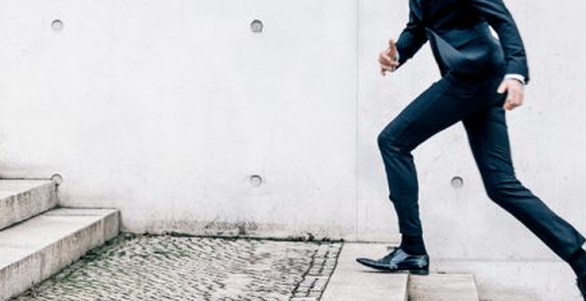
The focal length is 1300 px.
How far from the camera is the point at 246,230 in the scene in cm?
795

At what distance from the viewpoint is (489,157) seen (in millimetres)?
5924

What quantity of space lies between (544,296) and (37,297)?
3.33 m

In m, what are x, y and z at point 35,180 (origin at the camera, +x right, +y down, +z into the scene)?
(-1.60, 0.19, 7.98)

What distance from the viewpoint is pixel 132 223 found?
7.99 meters

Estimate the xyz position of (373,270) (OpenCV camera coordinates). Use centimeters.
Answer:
(41, 61, 670)

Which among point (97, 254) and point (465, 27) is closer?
point (465, 27)

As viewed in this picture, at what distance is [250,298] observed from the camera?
6.04 m

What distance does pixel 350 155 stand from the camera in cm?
791

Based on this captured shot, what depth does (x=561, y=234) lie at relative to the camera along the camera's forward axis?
19.3ft

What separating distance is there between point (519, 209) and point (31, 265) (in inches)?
89.8

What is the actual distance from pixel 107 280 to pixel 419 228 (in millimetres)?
1559

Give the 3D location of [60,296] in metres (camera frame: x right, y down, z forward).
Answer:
(-1.08, 0.68, 6.00)

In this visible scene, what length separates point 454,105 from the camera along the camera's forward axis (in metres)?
5.84

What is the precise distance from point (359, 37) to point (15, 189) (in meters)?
2.25

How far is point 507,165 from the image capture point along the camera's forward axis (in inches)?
233

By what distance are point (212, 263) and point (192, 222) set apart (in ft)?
3.35

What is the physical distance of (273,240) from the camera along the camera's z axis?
7.87 meters

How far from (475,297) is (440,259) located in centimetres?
121
